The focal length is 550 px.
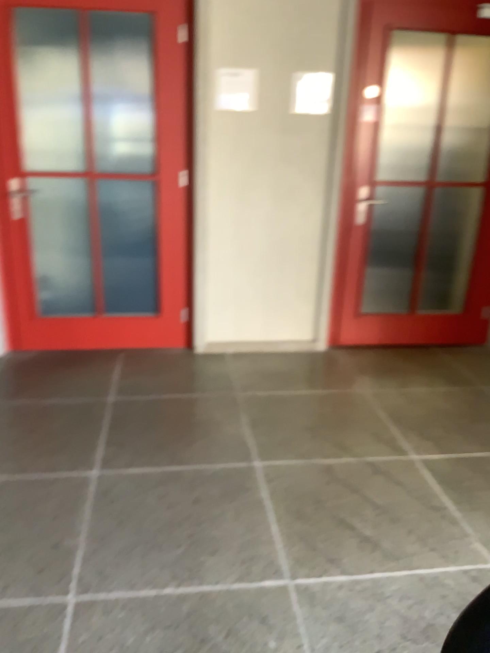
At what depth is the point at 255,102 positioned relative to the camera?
3.20 metres

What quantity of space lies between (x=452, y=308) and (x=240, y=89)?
87.0 inches

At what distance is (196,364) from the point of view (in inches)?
135

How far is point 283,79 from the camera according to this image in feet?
10.4

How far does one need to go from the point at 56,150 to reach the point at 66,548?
2.82 m

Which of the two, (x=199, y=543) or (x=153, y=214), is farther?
(x=153, y=214)

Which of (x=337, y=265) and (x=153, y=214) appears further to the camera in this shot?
(x=337, y=265)

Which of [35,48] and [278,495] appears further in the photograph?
[35,48]

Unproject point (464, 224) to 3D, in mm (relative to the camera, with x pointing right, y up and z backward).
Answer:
(1602, 735, -4051)

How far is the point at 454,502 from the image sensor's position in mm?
2238

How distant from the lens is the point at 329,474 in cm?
239

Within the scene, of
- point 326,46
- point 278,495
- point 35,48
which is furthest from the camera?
point 35,48

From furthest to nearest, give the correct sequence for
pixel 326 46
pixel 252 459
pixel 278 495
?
pixel 326 46, pixel 252 459, pixel 278 495

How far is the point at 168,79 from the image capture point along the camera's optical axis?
3.15m

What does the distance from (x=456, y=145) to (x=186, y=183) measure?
1.70m

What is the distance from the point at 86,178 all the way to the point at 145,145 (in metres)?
0.40

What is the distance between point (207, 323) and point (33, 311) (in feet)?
3.62

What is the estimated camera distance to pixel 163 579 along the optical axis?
1.80m

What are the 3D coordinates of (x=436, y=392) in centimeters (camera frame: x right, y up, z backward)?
(111, -40, -321)

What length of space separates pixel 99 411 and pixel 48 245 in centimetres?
187

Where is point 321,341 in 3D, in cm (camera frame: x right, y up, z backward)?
(52, -12, -378)

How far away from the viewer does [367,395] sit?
3.13 metres

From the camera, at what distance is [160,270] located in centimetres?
350
